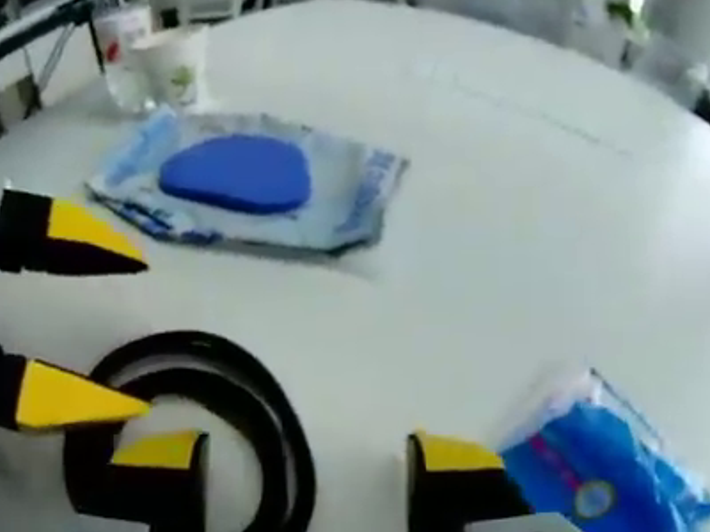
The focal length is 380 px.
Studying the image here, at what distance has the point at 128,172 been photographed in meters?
0.24

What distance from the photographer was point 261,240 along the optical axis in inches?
7.64

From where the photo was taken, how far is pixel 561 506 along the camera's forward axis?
0.349 feet

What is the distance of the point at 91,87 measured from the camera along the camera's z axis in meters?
0.41

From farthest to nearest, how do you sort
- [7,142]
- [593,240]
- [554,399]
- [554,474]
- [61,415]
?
[7,142], [593,240], [554,399], [554,474], [61,415]

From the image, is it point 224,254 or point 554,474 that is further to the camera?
point 224,254

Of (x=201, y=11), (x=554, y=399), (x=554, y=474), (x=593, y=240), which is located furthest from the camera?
(x=201, y=11)

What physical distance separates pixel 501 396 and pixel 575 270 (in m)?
0.11

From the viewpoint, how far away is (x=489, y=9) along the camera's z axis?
84.5 centimetres

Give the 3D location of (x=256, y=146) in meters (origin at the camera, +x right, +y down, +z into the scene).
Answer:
(-0.068, -0.085, 0.250)

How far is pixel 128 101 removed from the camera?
31.6cm

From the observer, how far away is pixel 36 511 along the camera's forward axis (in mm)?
90

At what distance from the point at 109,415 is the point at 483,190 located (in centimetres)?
25.1

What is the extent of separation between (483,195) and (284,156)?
0.451 feet

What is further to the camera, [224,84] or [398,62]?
[398,62]

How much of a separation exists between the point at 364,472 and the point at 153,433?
87 millimetres

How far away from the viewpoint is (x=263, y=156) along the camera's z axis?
0.789 ft

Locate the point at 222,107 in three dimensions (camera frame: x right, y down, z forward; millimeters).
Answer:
(-124, -156, 328)

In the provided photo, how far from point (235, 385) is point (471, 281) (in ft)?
0.42

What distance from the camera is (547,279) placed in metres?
0.20

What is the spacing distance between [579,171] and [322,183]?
0.772 ft

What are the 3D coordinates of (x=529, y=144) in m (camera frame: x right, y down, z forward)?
(0.164, -0.111, 0.310)

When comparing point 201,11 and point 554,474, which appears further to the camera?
point 201,11
